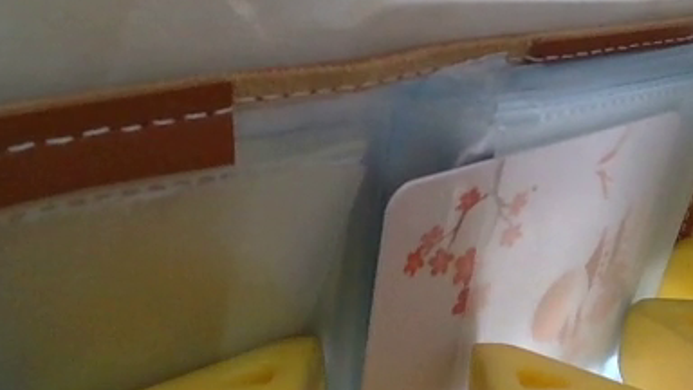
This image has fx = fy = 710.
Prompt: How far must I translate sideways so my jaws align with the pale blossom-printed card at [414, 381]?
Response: Relative to the jaws, the side-to-side position of the pale blossom-printed card at [414, 381] is 0.002m to the right.

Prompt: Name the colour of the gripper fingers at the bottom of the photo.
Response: Yellow

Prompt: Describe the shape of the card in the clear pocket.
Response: It is a flat rectangle with rounded corners.

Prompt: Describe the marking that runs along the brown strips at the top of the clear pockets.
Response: A line of white dashed stitching

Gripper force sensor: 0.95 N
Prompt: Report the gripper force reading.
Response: 0.95 N

